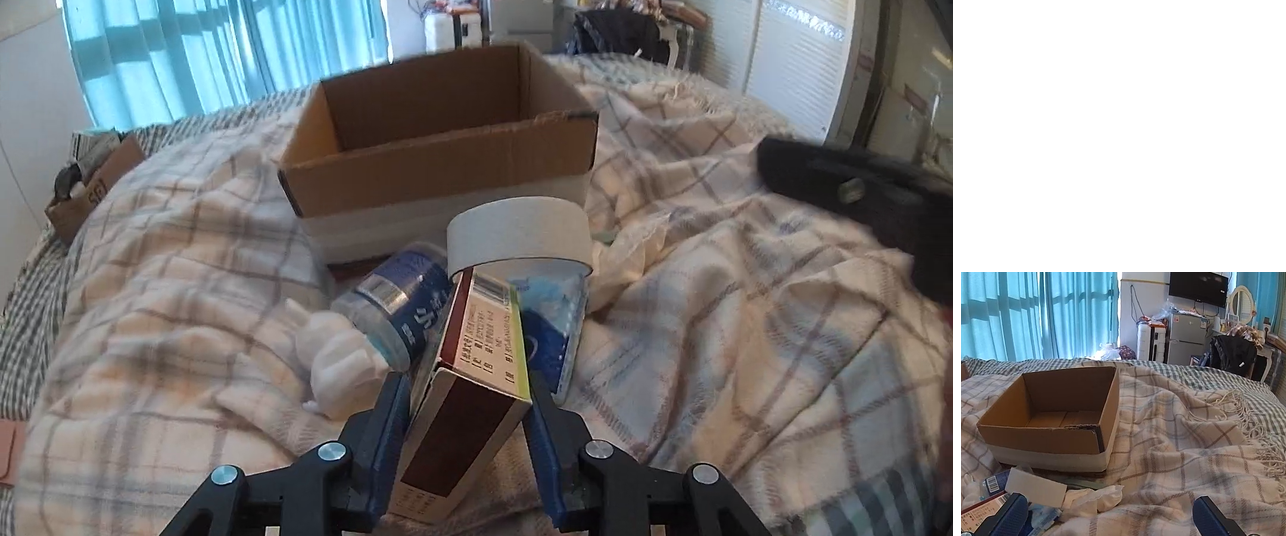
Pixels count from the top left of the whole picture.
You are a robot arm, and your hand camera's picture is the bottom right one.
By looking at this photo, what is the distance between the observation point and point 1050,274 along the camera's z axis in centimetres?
196.1

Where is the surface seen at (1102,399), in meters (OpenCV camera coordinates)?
(-0.044, -0.011, 0.430)

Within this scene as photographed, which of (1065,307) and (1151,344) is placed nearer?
(1151,344)

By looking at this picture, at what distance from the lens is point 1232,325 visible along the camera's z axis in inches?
78.84

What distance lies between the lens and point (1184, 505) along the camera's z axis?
0.188 metres

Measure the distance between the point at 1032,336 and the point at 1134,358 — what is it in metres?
1.164

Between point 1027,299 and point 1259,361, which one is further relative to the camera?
point 1259,361

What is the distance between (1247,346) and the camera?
1.230 metres

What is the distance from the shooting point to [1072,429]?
0.246 m

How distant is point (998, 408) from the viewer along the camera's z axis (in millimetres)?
322

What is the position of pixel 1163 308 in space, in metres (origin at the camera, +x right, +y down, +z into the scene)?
(0.472, -1.130, 2.100)

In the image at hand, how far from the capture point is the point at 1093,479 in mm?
297

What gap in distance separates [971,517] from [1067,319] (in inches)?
99.50

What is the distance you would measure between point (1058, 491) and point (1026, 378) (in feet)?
0.974

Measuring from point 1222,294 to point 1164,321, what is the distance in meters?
0.900

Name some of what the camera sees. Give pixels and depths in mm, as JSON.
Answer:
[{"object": "fridge", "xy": [1185, 338], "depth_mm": 1962}]

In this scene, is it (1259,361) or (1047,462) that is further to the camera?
(1259,361)

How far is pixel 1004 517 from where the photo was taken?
2.63 inches
